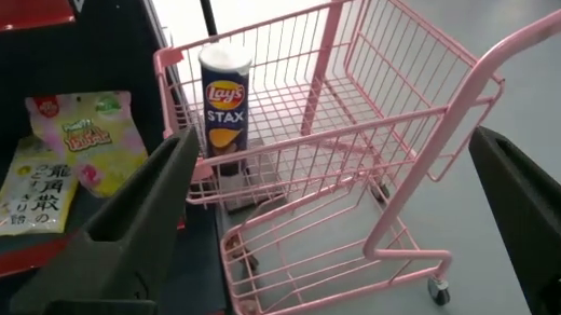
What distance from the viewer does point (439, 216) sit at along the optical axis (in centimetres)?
125.3

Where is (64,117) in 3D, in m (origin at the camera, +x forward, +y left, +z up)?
(0.612, 0.359, 0.068)

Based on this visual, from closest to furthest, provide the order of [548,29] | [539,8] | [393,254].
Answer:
1. [548,29]
2. [393,254]
3. [539,8]

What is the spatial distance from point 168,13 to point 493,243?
2142mm

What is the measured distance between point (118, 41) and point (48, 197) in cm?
32.7

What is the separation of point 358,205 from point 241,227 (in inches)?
17.51

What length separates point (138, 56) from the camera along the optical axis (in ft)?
2.47

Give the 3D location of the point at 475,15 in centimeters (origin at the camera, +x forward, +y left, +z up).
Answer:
(239.0, -137.9, 100.8)

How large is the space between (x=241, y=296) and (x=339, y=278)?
0.31m

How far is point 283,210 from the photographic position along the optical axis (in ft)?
3.80

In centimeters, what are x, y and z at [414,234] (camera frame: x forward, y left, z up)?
(119.9, -46.5, -26.7)

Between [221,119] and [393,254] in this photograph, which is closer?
[221,119]

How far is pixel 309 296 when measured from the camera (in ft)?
3.54

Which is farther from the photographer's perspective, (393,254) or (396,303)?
(396,303)

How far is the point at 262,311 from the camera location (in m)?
1.03

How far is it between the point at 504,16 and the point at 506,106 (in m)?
1.11

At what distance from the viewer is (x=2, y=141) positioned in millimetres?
816

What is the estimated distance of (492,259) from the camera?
115.8 centimetres

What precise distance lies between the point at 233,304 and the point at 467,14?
2482 millimetres

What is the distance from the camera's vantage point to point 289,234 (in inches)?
47.74

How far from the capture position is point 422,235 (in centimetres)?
120.2

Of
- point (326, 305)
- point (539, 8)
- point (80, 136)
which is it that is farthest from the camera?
point (539, 8)
